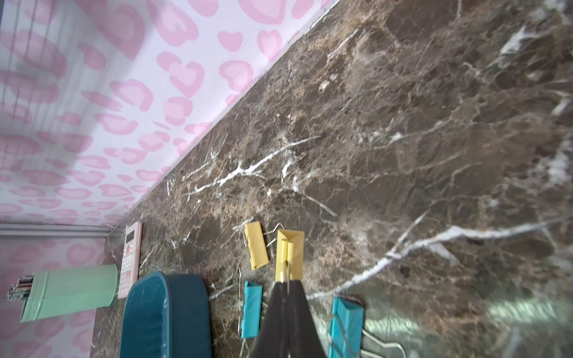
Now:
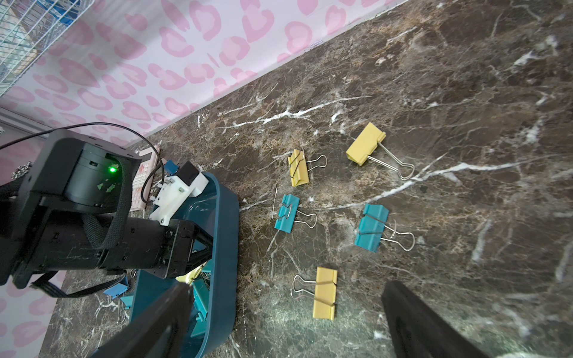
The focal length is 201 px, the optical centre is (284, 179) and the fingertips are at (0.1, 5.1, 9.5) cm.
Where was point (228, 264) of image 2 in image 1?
out of view
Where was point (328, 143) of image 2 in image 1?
[283, 206]
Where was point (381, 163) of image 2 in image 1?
[345, 232]
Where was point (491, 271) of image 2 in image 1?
out of view
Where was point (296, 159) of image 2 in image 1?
[249, 236]
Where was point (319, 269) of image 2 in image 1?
out of view
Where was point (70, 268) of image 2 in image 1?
out of view
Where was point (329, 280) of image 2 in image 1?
out of view
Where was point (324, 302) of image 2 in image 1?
out of view
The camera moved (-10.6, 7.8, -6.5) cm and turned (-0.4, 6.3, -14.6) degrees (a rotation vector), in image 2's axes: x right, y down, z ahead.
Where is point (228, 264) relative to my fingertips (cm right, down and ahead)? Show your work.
In image 1: out of view, so can't triangulate
Depth by eye: about 29.0 cm
Right of the camera: about -8.0 cm
Down from the camera: about 11.5 cm
Offset = (right, down, depth) - fingertips = (-8.0, 11.5, 29.0) - (0.1, 5.1, 9.5) = (-8.1, 6.4, 19.5) cm
Between the fingers? no
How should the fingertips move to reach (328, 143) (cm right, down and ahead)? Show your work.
In image 1: (283, 206)
Lens distortion: small
Without the rotation = (283, 206) rotated by (0.4, -6.3, 14.6) degrees = (254, 201)
Shift in x = 254 - 328 = -74 px
Pixels from centre = 254 - 284 = -30 px
Depth = (focal length * move right - pixels from centre * move ahead) / shift = (201 * (-10.6) - (-30) * (-6.5)) / (-74) = (-2130.6 - 195) / (-74) = -2325.6 / (-74) = 31.4 cm
Right of the camera: about 6.9 cm
Down from the camera: about -5.2 cm
Offset = (right, down, depth) - fingertips = (6.9, -5.2, 31.4) - (0.1, 5.1, 9.5) = (6.8, -10.3, 21.9) cm
Between the fingers? no
